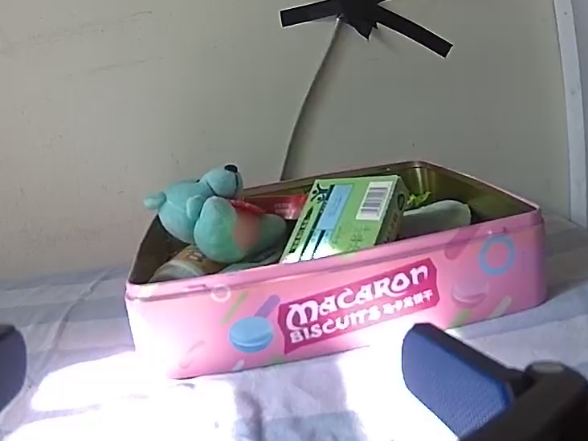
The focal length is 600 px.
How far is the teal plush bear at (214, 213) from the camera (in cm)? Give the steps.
Actual span ≈ 8.5 cm
Opposite edges: (185, 180), (252, 256)
Span in the image = √((252 − 185)² + (256 − 180)²) = 101 px
Distance = focal length × actual span ÷ span in the image = 600 × 8.5 ÷ 101 = 50.5 cm
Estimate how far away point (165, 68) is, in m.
0.66
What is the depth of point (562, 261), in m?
0.44
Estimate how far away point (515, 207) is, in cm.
42.2
